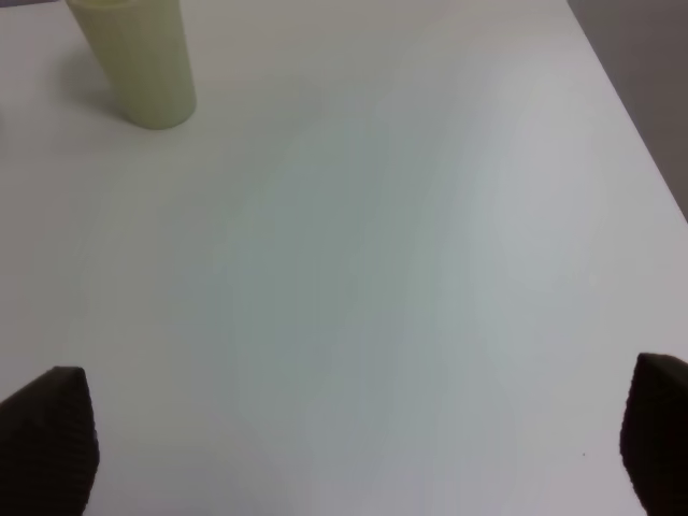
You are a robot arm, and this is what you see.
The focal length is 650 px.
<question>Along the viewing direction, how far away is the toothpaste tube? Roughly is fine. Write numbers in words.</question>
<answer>Not in the image.</answer>
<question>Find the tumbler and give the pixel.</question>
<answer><134, 59></answer>
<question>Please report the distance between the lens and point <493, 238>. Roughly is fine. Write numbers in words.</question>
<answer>Seventeen inches.</answer>
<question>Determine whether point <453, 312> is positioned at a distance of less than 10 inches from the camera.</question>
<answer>No.</answer>
